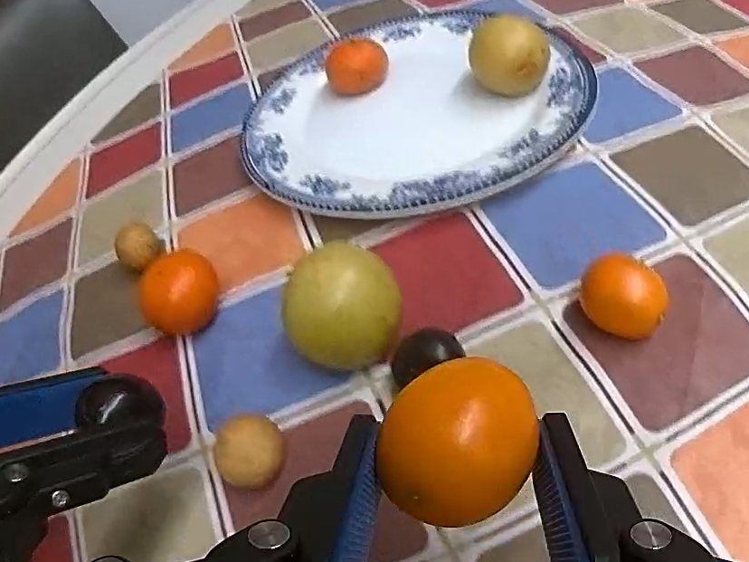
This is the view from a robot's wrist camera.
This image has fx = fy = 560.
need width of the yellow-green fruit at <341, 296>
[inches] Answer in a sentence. The estimated width of the yellow-green fruit at <341, 296> is 1.8 inches.
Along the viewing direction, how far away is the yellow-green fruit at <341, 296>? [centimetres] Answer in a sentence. The distance from the camera to the yellow-green fruit at <341, 296> is 19.7 centimetres.
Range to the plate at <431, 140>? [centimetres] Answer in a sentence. In this image, the depth of the plate at <431, 140> is roughly 30.4 centimetres.
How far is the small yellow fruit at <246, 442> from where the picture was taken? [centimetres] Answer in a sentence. Along the camera's viewing axis, the small yellow fruit at <246, 442> is 17.9 centimetres out.
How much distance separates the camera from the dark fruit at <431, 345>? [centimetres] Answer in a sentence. The estimated depth of the dark fruit at <431, 345> from the camera is 19.7 centimetres.
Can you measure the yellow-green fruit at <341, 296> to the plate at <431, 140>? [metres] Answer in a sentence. From the yellow-green fruit at <341, 296> to the plate at <431, 140> it is 0.138 metres.
